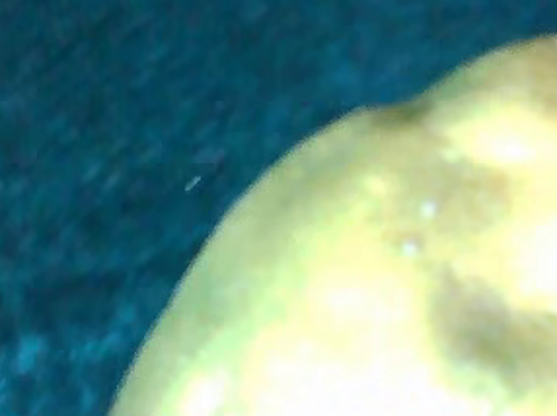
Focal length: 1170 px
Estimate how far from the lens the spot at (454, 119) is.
I'd say 0.080 metres.
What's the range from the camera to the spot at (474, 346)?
I'd estimate 0.068 metres.
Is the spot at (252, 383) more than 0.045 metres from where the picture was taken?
Yes
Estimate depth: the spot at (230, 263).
That's 0.082 metres.
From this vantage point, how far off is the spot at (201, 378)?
Depth: 0.077 metres.
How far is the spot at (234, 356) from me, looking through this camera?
0.075 metres.
